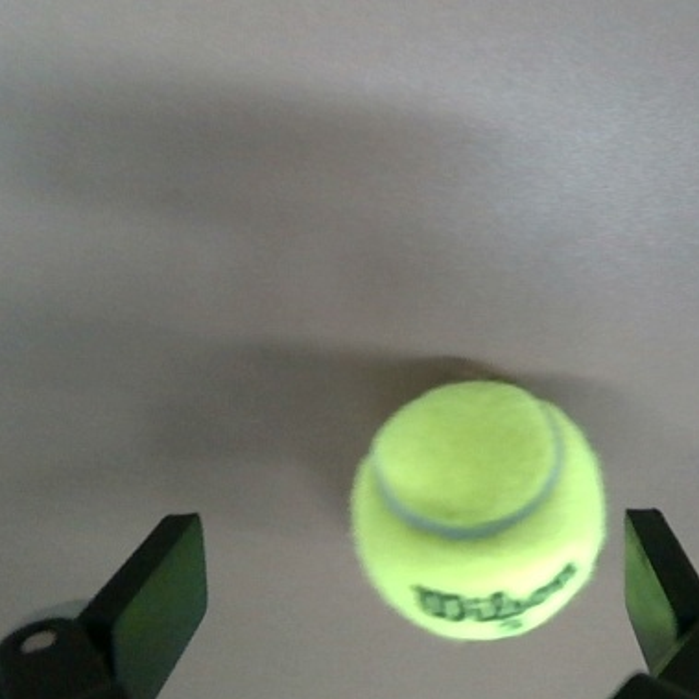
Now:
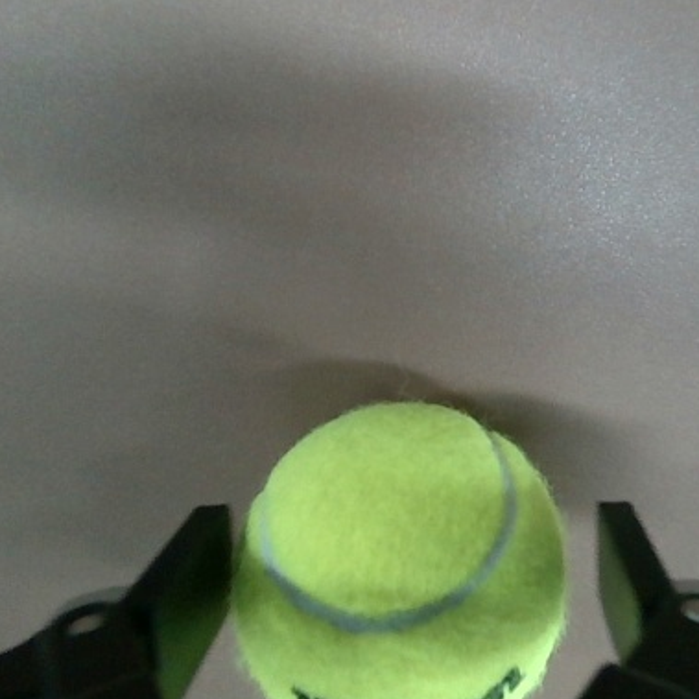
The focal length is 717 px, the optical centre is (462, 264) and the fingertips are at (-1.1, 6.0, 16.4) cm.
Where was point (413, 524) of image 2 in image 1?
[492, 462]
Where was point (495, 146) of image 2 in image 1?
[496, 168]
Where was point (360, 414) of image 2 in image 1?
[441, 391]
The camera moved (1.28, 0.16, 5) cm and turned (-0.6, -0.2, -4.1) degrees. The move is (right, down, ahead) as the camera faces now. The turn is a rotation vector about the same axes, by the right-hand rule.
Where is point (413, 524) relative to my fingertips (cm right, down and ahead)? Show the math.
Same point in image 1: (492, 462)
Lens distortion: small
With the camera's turn undone = (492, 462) rotated by (0.6, 0.2, 4.1) degrees = (480, 456)
Shift in y = 456 - 524 = -68 px
Pixels from centre = 456 - 264 = 192 px
Depth = (focal length * move down - pixels from centre * move ahead) / shift = (717 * 0.16 - 192 * 5) / (-68) = (114.72 - 960) / (-68) = -845.28 / (-68) = 12.4 cm
Right of the camera = (x - centre x) * depth / focal length = (413 - 462) * 12.4 / 717 = -0.8 cm
Down from the camera = (y - centre y) * depth / focal length = (524 - 264) * 12.4 / 717 = 4.5 cm
From the fingertips = (right, down, depth) - fingertips = (-0.8, 4.5, 12.4) - (-1.1, 6.0, 16.4) = (0.3, -1.5, -4.0) cm
Between the fingers? no
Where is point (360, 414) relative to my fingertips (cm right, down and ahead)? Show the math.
Same point in image 1: (441, 391)
Lens distortion: small
With the camera's turn undone = (441, 391) rotated by (0.6, 0.2, 4.1) degrees = (435, 382)
Shift in x = 435 - 360 = 75 px
Pixels from centre = 435 - 462 = -27 px
Depth = (focal length * move right - pixels from centre * move ahead) / shift = (717 * 1.28 - (-27) * 5) / 75 = (917.76 - (-135)) / 75 = 1052.76 / 75 = 14.0 cm
Right of the camera = (x - centre x) * depth / focal length = (360 - 462) * 14.0 / 717 = -2.0 cm
Down from the camera = (y - centre y) * depth / focal length = (414 - 264) * 14.0 / 717 = 2.9 cm
From the fingertips = (right, down, depth) - fingertips = (-2.0, 2.9, 14.0) - (-1.1, 6.0, 16.4) = (-0.9, -3.1, -2.4) cm
Between the fingers? no
